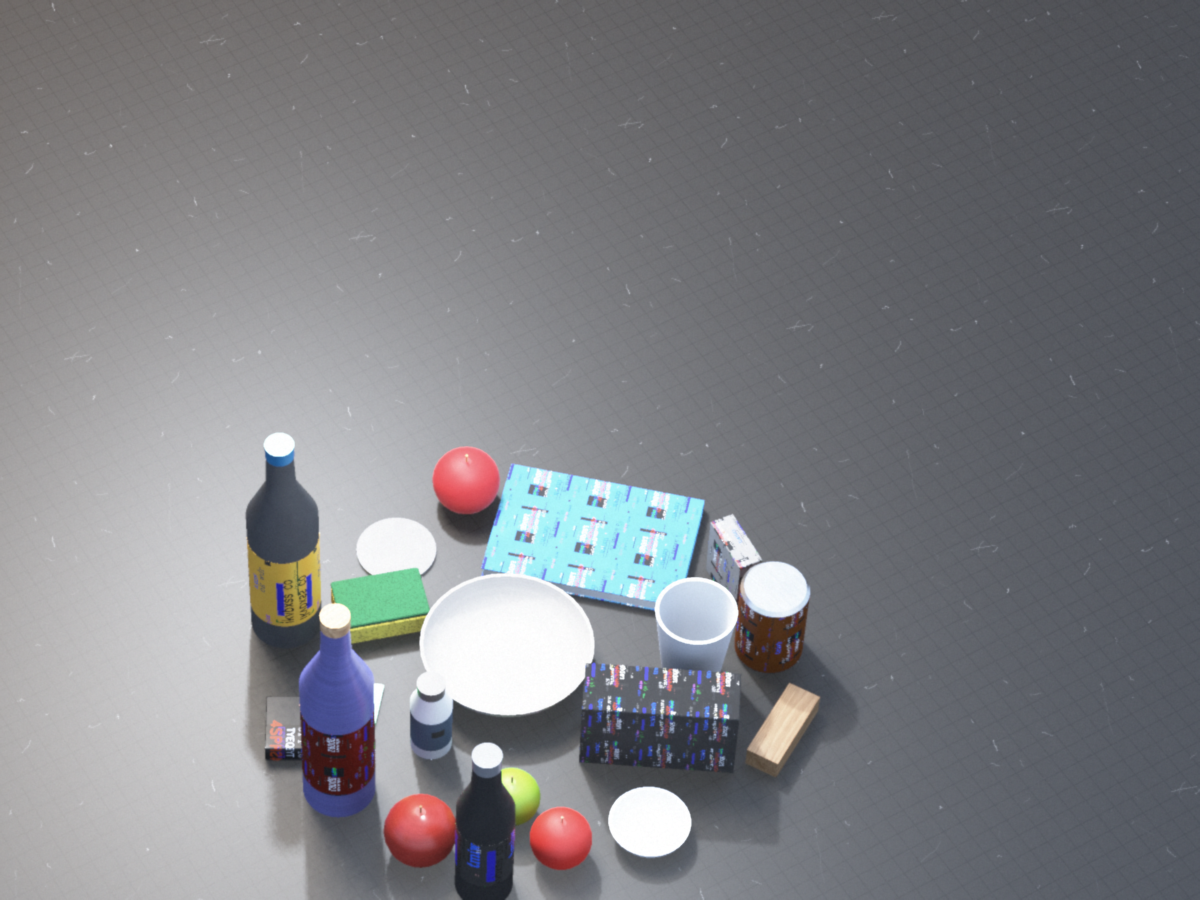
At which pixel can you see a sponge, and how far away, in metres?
(383, 604), 4.164 metres

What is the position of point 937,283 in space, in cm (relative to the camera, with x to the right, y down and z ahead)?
(39.4, -19.4, 452.7)

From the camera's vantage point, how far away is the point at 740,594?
4106mm

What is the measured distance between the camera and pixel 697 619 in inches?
163.03

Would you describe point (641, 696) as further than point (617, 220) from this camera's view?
No

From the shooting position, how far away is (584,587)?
4210 mm

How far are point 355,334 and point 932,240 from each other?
693 mm

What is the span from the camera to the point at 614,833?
4.01m

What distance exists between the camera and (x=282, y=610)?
411.1 cm

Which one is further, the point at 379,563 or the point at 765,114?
the point at 765,114

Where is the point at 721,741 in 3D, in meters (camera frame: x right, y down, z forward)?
(0.126, 0.303, 4.040)

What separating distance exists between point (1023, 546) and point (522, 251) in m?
0.70

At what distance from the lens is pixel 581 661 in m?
4.14

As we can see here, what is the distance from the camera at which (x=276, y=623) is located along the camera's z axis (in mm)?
4130

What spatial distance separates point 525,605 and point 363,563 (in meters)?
0.19

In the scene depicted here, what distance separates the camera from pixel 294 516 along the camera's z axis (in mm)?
4009

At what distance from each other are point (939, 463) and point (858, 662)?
11.66 inches

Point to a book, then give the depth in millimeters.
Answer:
[592, 536], 4254 millimeters
